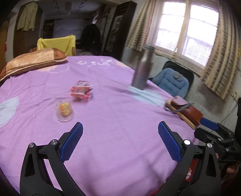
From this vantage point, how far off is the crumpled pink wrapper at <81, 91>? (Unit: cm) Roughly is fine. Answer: roughly 27 cm
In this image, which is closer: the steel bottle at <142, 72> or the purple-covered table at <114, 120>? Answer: the purple-covered table
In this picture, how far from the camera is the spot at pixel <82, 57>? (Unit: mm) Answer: roughly 700 mm
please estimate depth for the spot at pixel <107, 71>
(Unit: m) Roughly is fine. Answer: roughly 0.54 m
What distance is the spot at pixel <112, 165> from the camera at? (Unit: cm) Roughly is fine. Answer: roughly 14 cm
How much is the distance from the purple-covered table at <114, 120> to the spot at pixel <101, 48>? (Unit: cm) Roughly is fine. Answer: roughly 253 cm
